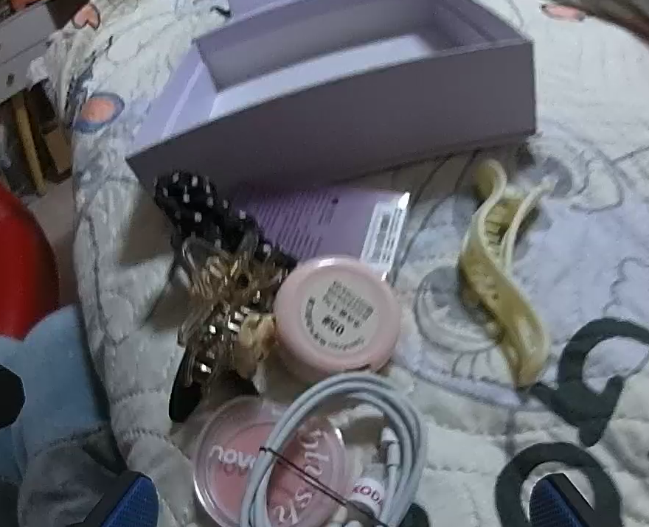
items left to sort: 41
Between the spot at (316, 125) and the black dotted hair clip at (199, 208), which is further from where the shot was taken?
Answer:
The spot at (316, 125).
How far is the lilac card at (332, 222) from the pink round compact at (337, 322) in centimeters? Round it.
Answer:
Approx. 6 cm.
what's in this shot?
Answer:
An open lilac box on a patterned quilt, with hair clips, pink round cosmetic containers, a purple packet and a coiled pale cable in front of it.
Find the distance between the pink round compact at (337, 322) and the camera. Report lengths in centimeters. Round it.
Answer:
Approx. 16 cm.
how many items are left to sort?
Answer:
41 items
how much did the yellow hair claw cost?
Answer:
Can't tell its price from the photo.
